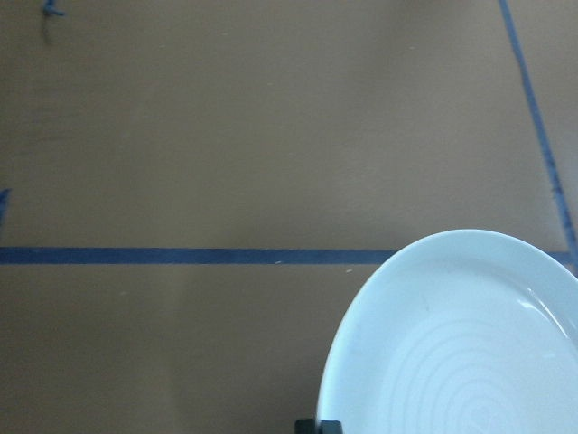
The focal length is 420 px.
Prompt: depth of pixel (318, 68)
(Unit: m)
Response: The camera sees pixel (318, 68) at a depth of 0.333 meters.

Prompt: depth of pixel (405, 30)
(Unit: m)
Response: The camera sees pixel (405, 30) at a depth of 0.370 meters.

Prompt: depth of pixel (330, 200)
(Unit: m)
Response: The camera sees pixel (330, 200) at a depth of 0.294 meters.

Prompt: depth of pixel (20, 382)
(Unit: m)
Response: The camera sees pixel (20, 382) at a depth of 0.219 meters.

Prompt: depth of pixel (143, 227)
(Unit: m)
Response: The camera sees pixel (143, 227) at a depth of 0.260 meters.

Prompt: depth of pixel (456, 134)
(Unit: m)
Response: The camera sees pixel (456, 134) at a depth of 0.341 meters.

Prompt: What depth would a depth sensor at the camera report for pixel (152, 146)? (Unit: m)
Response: The photo places pixel (152, 146) at a depth of 0.280 meters.

